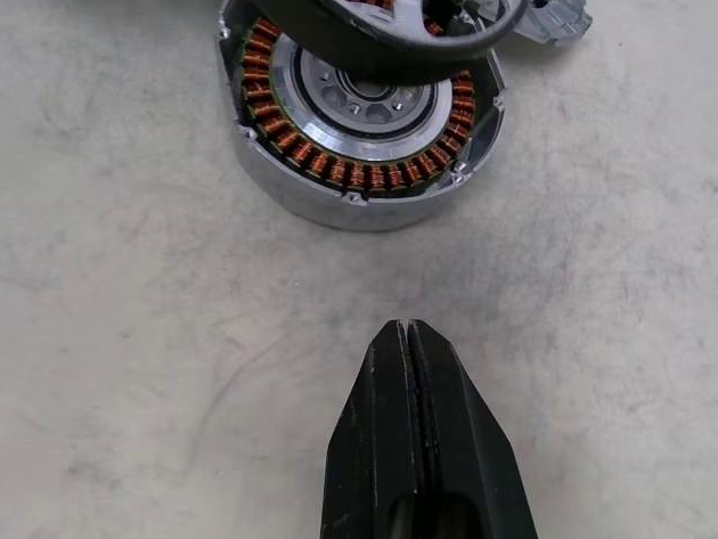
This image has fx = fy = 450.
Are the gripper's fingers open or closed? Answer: The gripper's fingers are closed, with their tips together.
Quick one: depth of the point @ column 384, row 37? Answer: 0.071 meters
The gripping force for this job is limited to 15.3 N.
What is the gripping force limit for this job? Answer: 15.3 N
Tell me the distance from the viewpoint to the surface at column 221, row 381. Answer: 0.113 meters
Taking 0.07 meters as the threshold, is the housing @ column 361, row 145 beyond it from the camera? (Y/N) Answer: Y
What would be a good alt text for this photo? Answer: A black gripper points toward a round metal motor part with copper coils on a scuffed pale surface.
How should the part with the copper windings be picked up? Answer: Hold it by the outer metal housing and avoid pressing on or scraping the copper coils.
